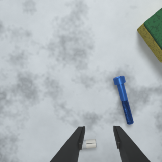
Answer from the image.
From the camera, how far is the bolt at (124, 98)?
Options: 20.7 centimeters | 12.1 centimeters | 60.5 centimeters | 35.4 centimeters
20.7 centimeters
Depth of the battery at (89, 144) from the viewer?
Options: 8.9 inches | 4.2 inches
8.9 inches
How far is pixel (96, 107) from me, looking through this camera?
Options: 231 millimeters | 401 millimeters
231 millimeters
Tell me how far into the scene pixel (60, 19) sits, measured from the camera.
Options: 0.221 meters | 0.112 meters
0.221 meters
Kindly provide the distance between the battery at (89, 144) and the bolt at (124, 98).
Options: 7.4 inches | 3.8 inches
3.8 inches
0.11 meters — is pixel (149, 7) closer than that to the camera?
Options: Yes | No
No
